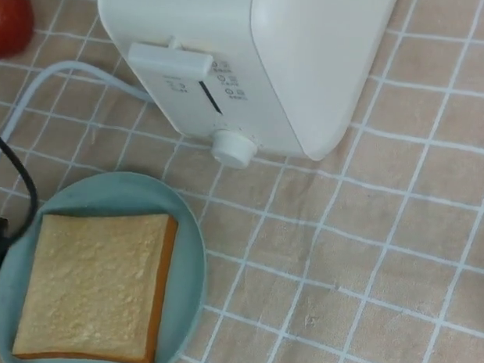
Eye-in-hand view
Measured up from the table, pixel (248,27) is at 16.3 centimeters.
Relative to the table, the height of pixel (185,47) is 14.9 centimeters.
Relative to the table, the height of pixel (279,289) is 0.0 centimeters.
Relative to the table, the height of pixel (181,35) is 15.7 centimeters.
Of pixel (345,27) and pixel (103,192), pixel (103,192) is lower.
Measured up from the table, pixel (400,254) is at 0.0 centimeters.
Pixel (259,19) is 16.2 centimeters above the table.
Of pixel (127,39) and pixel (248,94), pixel (127,39) is higher.
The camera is 44.0 centimeters above the table.
